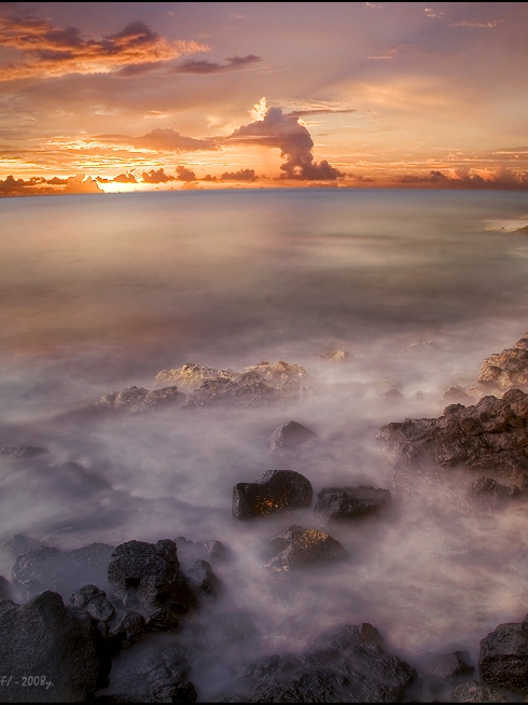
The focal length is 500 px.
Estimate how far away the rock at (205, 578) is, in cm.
388.5
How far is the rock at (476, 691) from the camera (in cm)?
285.3
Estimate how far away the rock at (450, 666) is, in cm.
319.7
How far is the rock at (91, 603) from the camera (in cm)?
355.7
